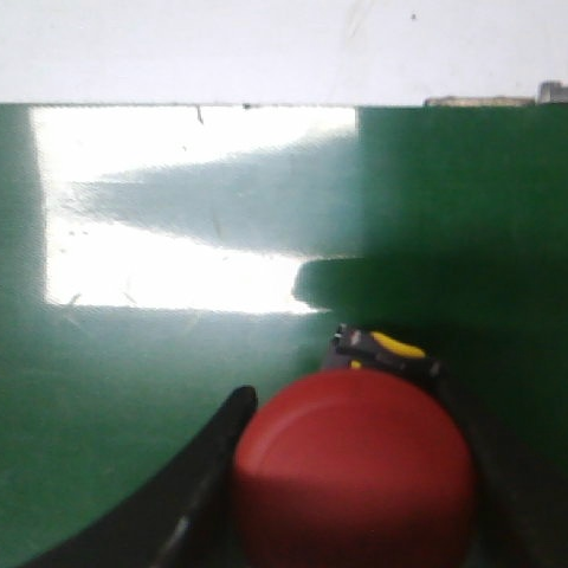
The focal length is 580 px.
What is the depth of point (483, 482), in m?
0.08
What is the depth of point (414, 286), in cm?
17.4
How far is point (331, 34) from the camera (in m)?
0.25
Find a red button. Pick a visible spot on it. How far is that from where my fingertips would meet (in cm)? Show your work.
Where the fingertips would meet: at (356, 430), depth ≈ 11.7 cm
Red button: at (354, 470), depth ≈ 7.7 cm
Ahead = object depth - fingertip depth = 7.7 - 11.7 = -4.0 cm
Right of the fingertips ≈ -0.1 cm
Down from the fingertips ≈ -0.5 cm
Straight-line distance = √(ahead² + right² + down²) = √((-4.0)² + (-0.1)² + (-0.5)²) = 4.0 cm
